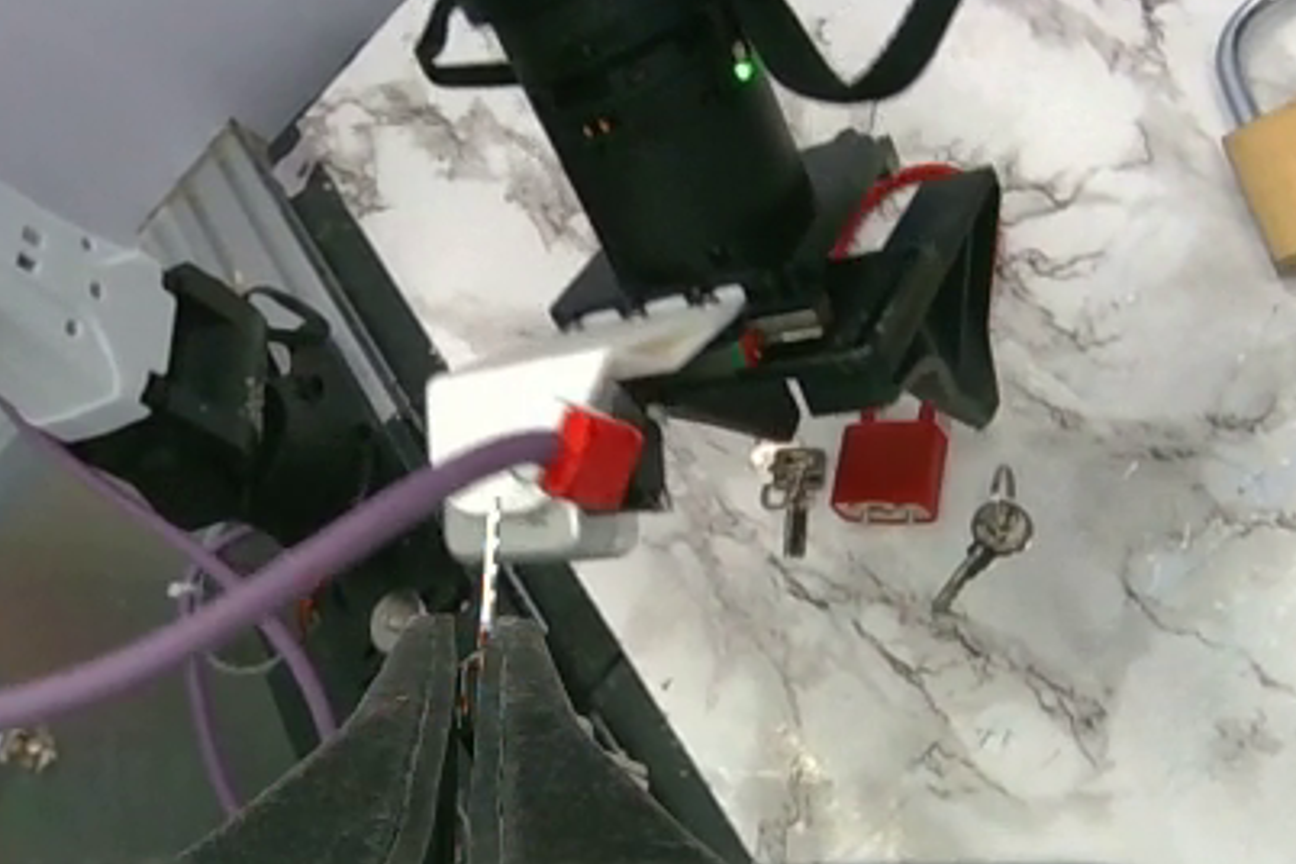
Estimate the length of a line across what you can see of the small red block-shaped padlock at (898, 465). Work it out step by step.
True span ≈ 3.6 cm
Edges: (836, 465), (946, 465)
Span in the image = 946 − 836 = 110 px
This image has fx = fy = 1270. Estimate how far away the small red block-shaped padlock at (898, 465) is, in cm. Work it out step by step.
Distance = focal length × true span ÷ span in the image = 1270 × 3.6 ÷ 110 = 41.6 cm
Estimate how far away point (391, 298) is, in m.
0.632
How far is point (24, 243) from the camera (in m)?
0.420
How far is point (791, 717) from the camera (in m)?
0.431
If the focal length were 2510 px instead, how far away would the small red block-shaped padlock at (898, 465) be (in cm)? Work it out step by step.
Distance = focal length × true span ÷ span in the image = 2510 × 3.6 ÷ 110 = 82.1 cm
